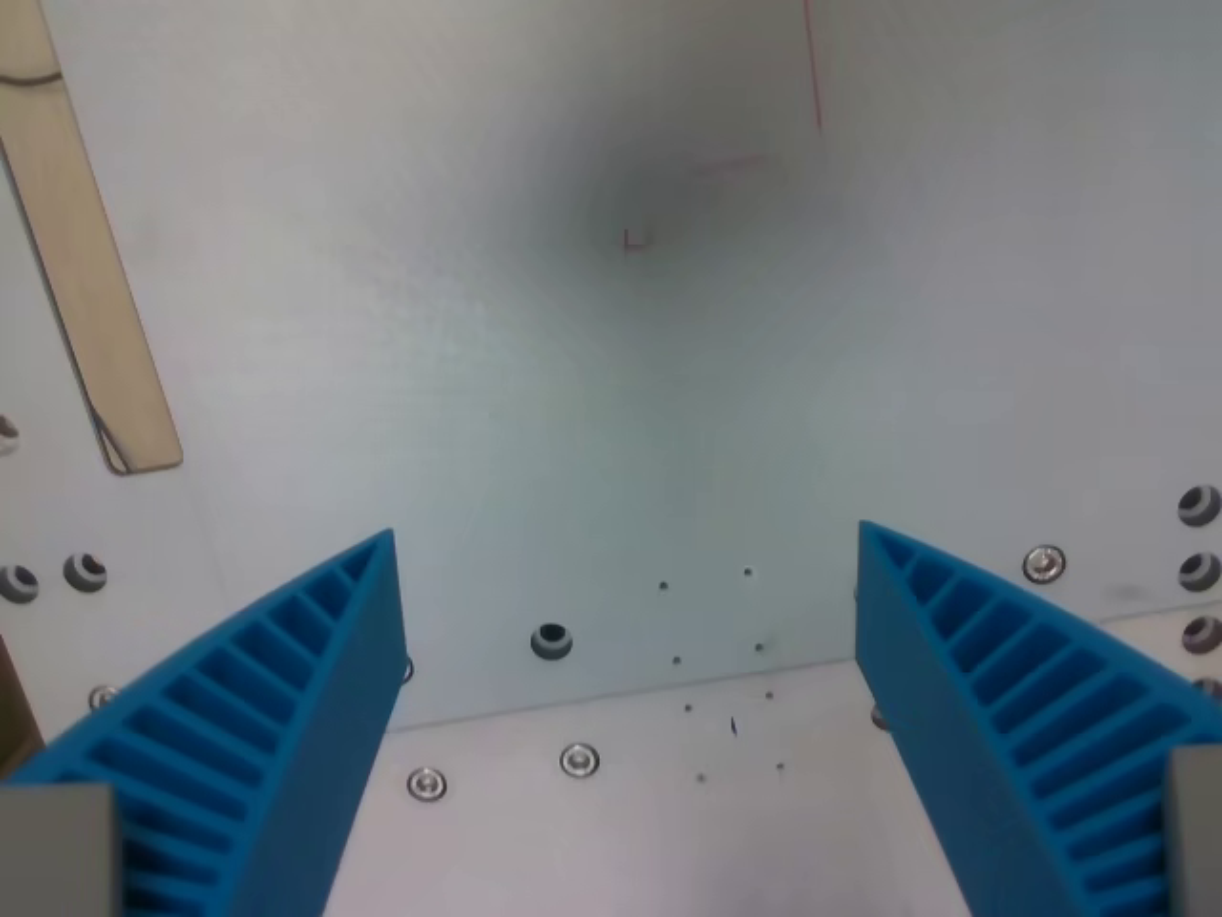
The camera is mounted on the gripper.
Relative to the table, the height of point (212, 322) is 0.0 cm.
